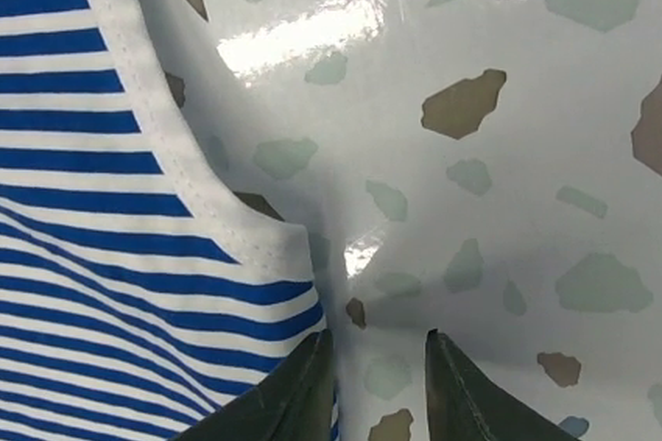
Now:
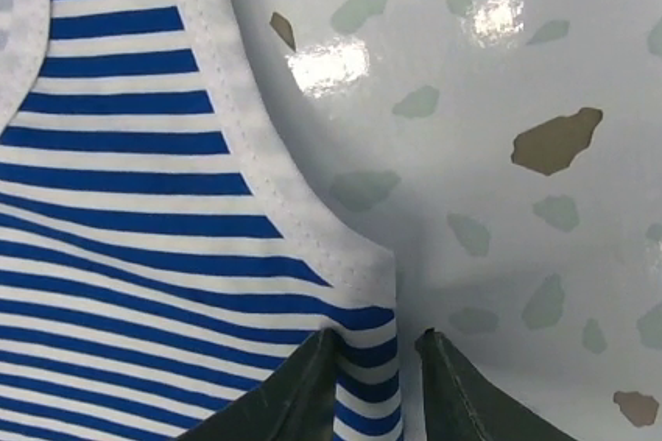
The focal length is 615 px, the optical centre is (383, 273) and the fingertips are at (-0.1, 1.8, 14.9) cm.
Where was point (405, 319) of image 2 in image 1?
[333, 287]
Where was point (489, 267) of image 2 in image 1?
[409, 231]
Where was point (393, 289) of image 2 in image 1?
[307, 261]
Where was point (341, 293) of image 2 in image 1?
[250, 270]
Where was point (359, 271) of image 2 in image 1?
[264, 249]
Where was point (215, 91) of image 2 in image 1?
[123, 70]
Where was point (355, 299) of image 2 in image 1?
[263, 276]
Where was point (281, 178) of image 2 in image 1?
[185, 158]
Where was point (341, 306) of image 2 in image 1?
[251, 282]
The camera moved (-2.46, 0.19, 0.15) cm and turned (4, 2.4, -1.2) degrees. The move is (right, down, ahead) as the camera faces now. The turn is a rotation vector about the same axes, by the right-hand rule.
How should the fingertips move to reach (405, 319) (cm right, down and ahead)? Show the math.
Same point in image 1: (333, 287)
Lens distortion: small
With the camera's turn undone = (333, 287) rotated by (-4, -2.4, 1.2) degrees = (306, 329)
Disparity in x = 306 - 405 = -99 px
Pixels from centre = 306 - 383 = -77 px
Depth = (focal length × move right - pixels from centre × move ahead) / disparity = (615 × (-2.46) - (-77) × 0.15) / (-99) = (-1512.9 - (-11.55)) / (-99) = -1501.35 / (-99) = 15.2 cm
Right of the camera = (x - centre x) × depth / focal length = (405 - 383) × 15.2 / 615 = 0.5 cm
Down from the camera = (y - centre y) × depth / focal length = (319 - 273) × 15.2 / 615 = 1.1 cm
Offset = (right, down, depth) - fingertips = (0.5, 1.1, 15.2) - (-0.1, 1.8, 14.9) = (0.6, -0.7, 0.3) cm
Between the fingers? maybe
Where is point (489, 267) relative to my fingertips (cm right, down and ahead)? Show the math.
Same point in image 1: (409, 231)
Lens distortion: small
With the camera's turn undone = (409, 231) rotated by (-4, -2.4, 1.2) degrees = (384, 274)
Disparity in x = 384 - 489 = -105 px
Pixels from centre = 384 - 383 = 1 px
Depth = (focal length × move right - pixels from centre × move ahead) / disparity = (615 × (-2.46) - 1 × 0.15) / (-105) = (-1512.9 - 0.15) / (-105) = -1513.05 / (-105) = 14.4 cm
Right of the camera = (x - centre x) × depth / focal length = (489 - 383) × 14.4 / 615 = 2.5 cm
Down from the camera = (y - centre y) × depth / focal length = (267 - 273) × 14.4 / 615 = -0.1 cm
Offset = (right, down, depth) - fingertips = (2.5, -0.1, 14.4) - (-0.1, 1.8, 14.9) = (2.6, -1.9, -0.5) cm
Between the fingers? maybe
